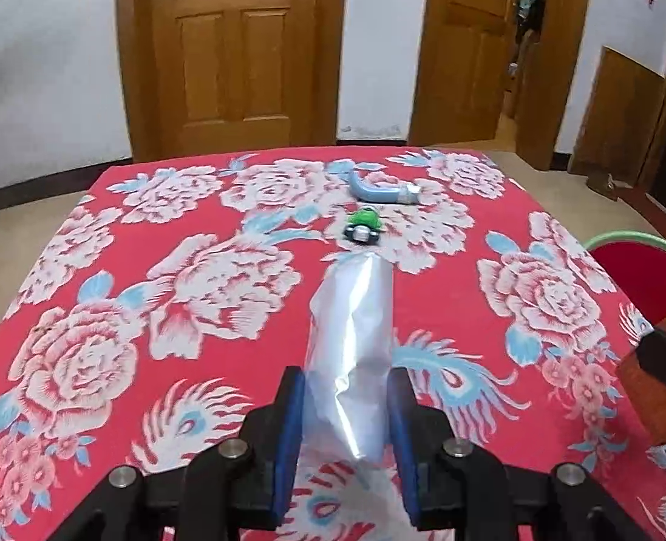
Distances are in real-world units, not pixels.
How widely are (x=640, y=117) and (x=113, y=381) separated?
2.842m

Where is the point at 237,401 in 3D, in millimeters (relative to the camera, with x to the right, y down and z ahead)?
(-52, 70, 189)

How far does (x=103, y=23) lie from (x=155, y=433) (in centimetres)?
169.7

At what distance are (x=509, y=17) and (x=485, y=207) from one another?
7.139 feet

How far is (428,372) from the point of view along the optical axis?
0.208 m

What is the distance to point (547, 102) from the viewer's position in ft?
5.753

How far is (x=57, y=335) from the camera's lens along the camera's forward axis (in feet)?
0.697

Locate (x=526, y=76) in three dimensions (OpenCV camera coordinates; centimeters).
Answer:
(122.0, -125.8, 192.1)

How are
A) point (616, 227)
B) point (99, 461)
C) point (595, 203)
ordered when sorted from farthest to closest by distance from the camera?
point (595, 203) → point (616, 227) → point (99, 461)

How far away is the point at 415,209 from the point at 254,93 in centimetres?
158.7

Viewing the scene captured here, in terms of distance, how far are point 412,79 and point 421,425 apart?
5.737 feet

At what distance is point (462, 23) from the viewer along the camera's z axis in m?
1.617

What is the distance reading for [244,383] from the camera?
0.651 feet

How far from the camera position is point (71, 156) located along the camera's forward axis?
4.684 ft

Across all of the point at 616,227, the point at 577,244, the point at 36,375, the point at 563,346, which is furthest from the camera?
the point at 616,227

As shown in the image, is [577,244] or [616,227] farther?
[616,227]

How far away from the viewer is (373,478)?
157 mm

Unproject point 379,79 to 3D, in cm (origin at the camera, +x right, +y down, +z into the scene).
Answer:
(19.9, -85.7, 151.3)

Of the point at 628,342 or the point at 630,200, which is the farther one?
the point at 630,200

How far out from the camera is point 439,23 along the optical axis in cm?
136.4

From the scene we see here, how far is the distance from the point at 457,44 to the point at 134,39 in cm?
161.0

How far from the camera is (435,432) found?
78mm

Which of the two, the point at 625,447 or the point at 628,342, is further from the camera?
the point at 628,342
